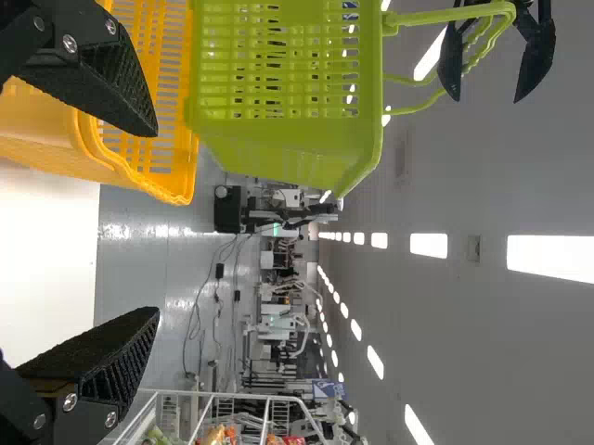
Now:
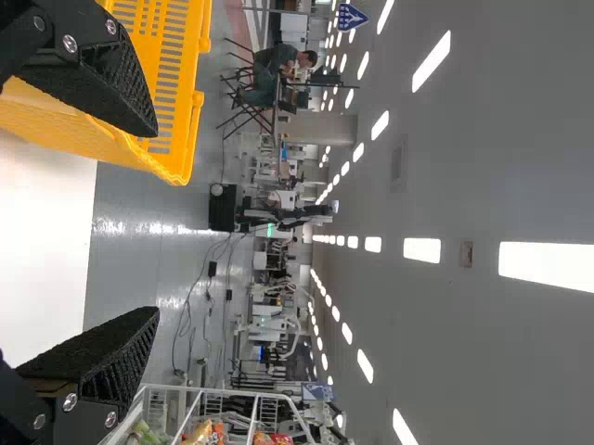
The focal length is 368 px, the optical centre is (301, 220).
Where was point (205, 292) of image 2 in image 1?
[213, 294]
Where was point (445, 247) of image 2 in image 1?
[452, 241]
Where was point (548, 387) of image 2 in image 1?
[561, 380]
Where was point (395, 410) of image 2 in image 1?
[407, 406]
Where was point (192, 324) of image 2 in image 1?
[202, 327]
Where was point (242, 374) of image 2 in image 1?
[253, 373]
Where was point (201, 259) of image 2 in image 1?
[209, 261]
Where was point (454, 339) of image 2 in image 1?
[464, 334]
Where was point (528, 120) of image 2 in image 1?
[532, 112]
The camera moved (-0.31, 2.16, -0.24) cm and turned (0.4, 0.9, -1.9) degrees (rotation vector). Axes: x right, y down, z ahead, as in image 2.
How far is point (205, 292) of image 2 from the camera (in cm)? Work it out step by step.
Same point in image 1: (213, 294)
Lens distortion: small
With the camera's turn undone = (213, 294) rotated by (-0.4, -0.9, 1.9) degrees = (204, 294)
Disparity in y = 294 - 292 = 2 px, too small to triangulate
Estimated depth ~ 459.3 cm
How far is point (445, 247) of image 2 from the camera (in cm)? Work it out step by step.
Same point in image 1: (452, 241)
Lens distortion: small
With the camera's turn undone = (452, 241) rotated by (-0.4, -0.9, 1.9) degrees = (445, 248)
Disparity in y = 248 - 247 = 1 px, too small to triangulate
Estimated depth ~ 399.2 cm
